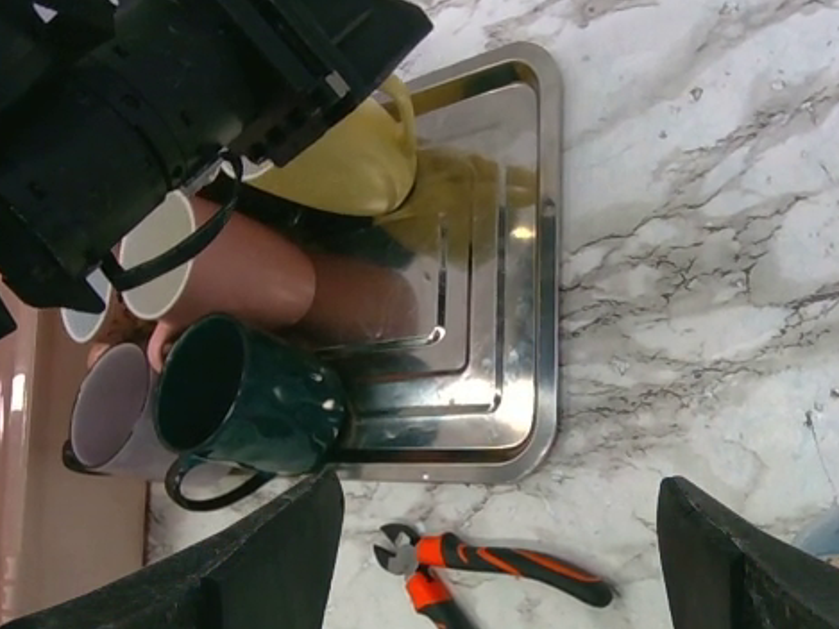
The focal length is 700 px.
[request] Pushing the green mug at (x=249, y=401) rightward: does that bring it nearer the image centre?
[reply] Yes.
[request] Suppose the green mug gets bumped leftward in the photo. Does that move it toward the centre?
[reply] No.
